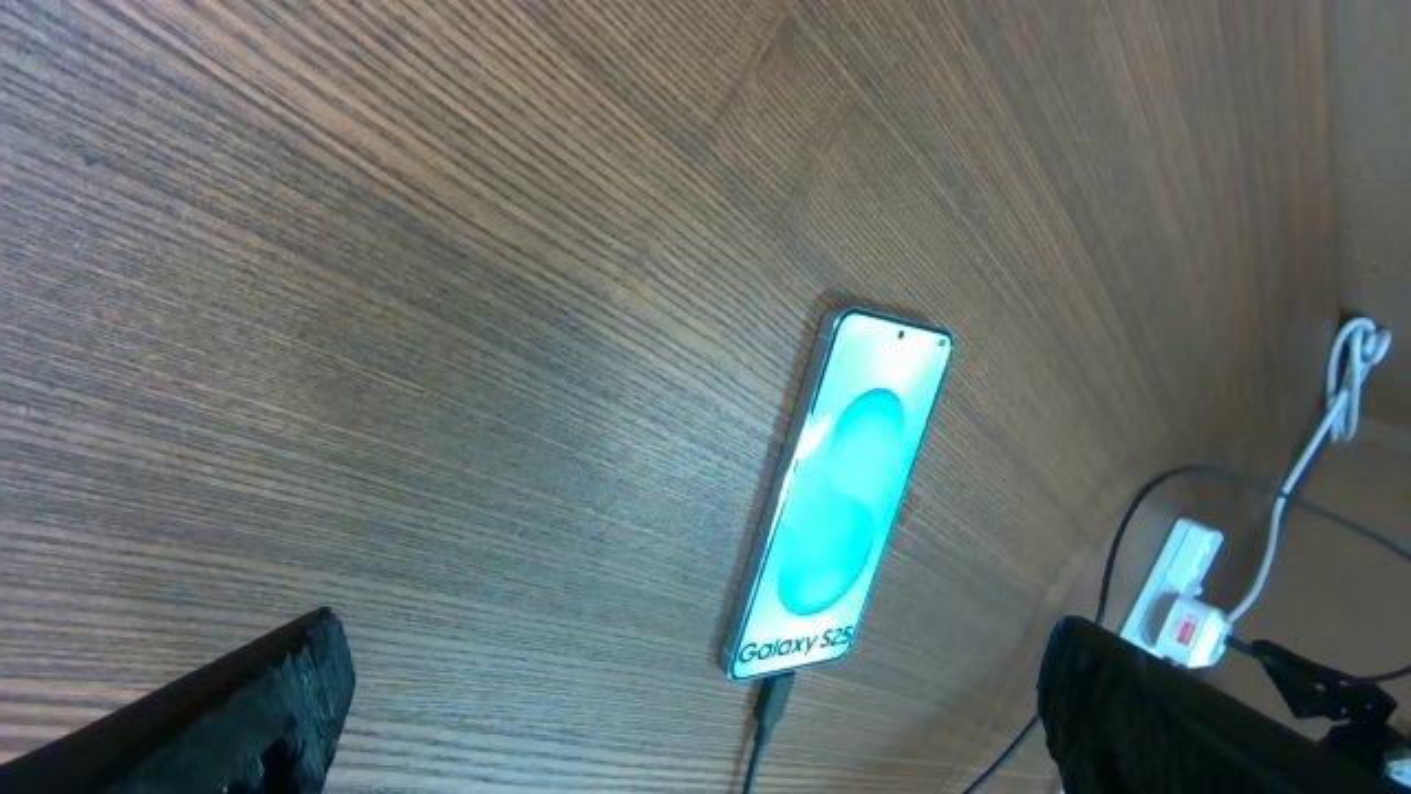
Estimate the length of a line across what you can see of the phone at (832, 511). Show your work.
True size ≈ 14.4 cm
Edge pixels: (784, 671), (892, 319)
Apparent size = sqrt((892 - 784)^2 + (671 - 319)^2) = 368 px
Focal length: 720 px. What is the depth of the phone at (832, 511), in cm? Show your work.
Distance = focal length * true size / apparent size = 720 * 14.4 / 368 = 28.2 cm
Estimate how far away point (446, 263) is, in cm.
16.3
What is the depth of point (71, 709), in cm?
14.7
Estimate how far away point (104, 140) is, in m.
0.122
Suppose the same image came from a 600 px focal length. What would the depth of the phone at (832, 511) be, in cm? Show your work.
Distance = focal length * true size / apparent size = 600 * 14.4 / 368 = 23.5 cm
